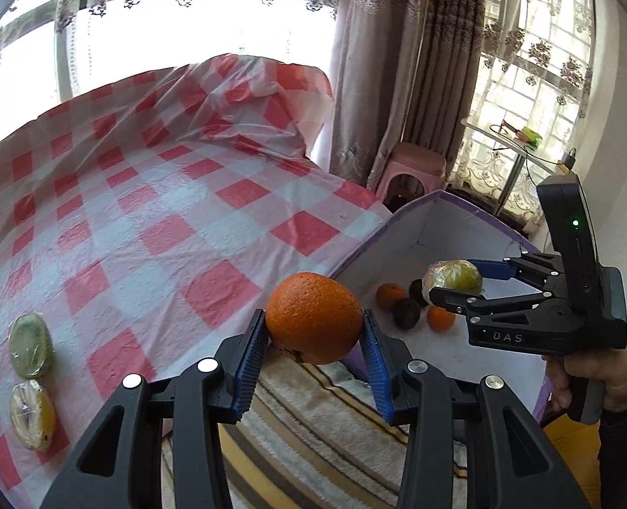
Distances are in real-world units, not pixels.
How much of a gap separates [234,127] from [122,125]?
272mm

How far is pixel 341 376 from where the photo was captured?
0.638 feet

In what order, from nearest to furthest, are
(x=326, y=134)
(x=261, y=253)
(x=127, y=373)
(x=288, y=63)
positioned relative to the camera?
(x=127, y=373)
(x=261, y=253)
(x=288, y=63)
(x=326, y=134)

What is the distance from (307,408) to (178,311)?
13.0 cm

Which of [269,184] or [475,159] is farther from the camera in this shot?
[475,159]

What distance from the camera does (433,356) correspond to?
0.298 meters

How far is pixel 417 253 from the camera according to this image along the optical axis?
1.440 feet

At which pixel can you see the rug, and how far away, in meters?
(314,429), 0.137 meters

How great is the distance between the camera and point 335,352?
105mm

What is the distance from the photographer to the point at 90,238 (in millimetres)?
244

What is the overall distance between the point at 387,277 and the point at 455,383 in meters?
0.330

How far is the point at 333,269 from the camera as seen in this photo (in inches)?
9.33

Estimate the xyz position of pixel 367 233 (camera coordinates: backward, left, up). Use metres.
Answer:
(-0.288, -0.060, 0.023)

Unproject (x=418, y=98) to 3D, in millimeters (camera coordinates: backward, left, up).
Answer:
(-1256, -620, 920)

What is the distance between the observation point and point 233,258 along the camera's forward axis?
245mm

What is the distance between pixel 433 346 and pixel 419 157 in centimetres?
104.5

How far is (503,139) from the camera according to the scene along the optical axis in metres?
0.839

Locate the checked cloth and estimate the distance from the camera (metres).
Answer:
(153, 208), 0.293 metres

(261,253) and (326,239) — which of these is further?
(326,239)
